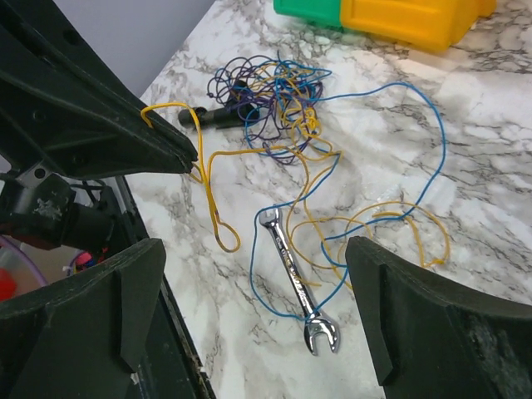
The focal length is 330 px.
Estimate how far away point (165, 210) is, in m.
0.44
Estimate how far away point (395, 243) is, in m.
0.25
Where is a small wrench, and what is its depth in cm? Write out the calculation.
Location: (293, 273)
Edge pixels: (274, 209), (321, 334)
Size in the image = √((321 - 274)² + (334 - 209)²) = 134 px
Real size ≈ 12.7 cm
Distance = focal length · real size / size in the image = 330 · 12.7 / 134 = 31.3 cm
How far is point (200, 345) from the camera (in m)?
0.33
